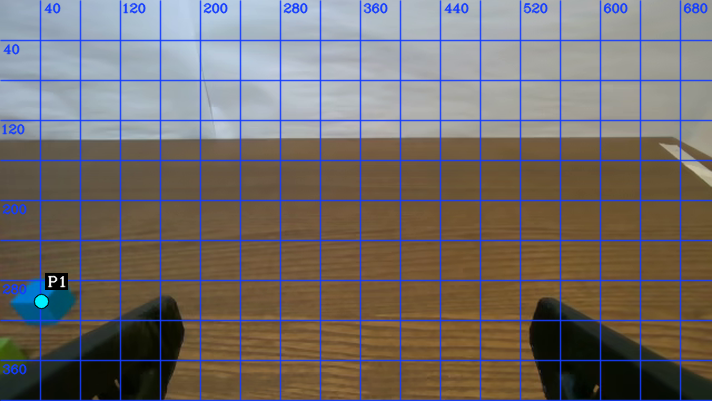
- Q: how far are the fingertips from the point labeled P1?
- 0.324 m
